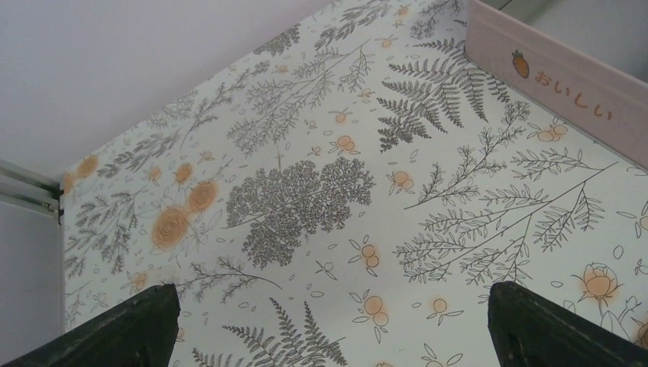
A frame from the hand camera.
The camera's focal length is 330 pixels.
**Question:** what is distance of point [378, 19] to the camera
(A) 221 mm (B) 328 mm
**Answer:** B

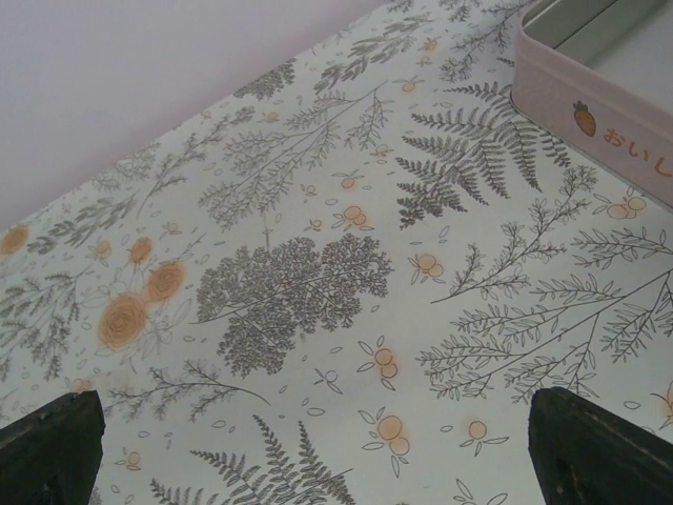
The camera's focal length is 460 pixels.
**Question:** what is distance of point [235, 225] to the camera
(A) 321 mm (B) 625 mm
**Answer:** A

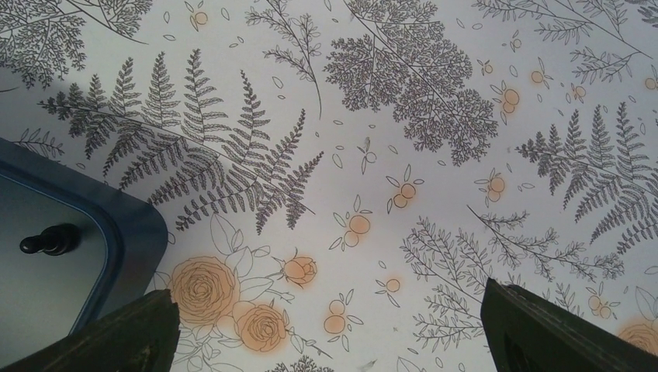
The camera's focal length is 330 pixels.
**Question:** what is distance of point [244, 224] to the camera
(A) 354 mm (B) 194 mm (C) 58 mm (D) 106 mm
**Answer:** B

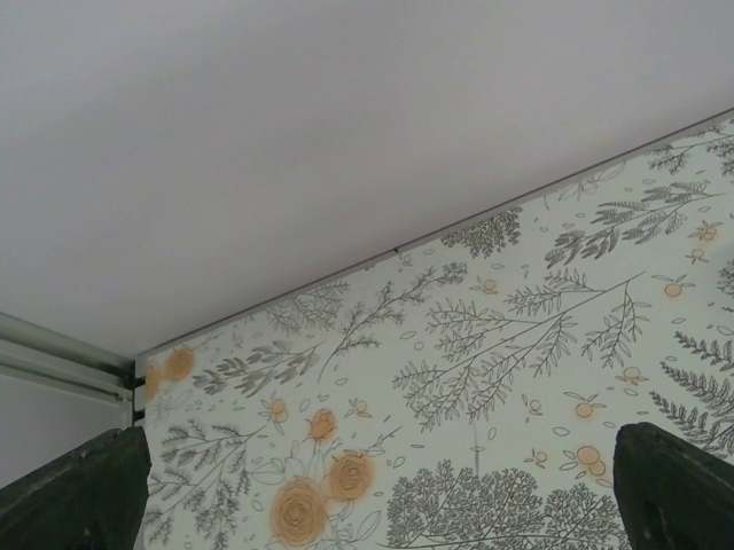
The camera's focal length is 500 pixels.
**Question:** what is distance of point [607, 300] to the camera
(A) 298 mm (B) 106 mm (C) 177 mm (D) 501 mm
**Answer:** A

